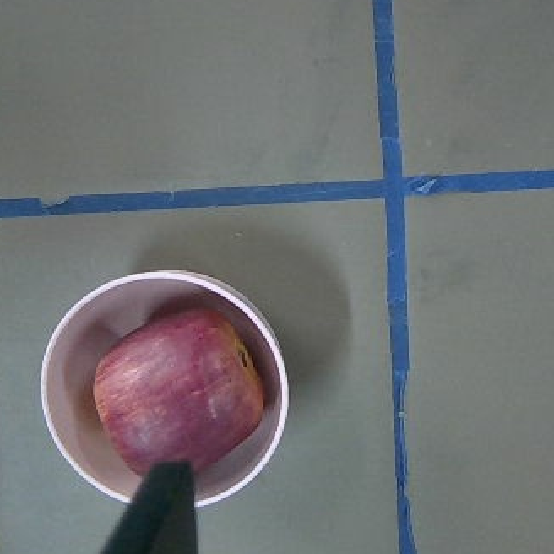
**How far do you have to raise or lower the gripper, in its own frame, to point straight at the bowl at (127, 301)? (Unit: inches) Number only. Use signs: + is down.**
0.9

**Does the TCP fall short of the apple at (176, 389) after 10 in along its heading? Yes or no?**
no

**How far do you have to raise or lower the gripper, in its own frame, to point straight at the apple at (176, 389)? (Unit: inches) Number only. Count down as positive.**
2.0

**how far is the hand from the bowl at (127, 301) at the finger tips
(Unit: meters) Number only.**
0.277

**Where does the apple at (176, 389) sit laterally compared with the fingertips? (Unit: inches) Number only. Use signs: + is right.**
-4.0

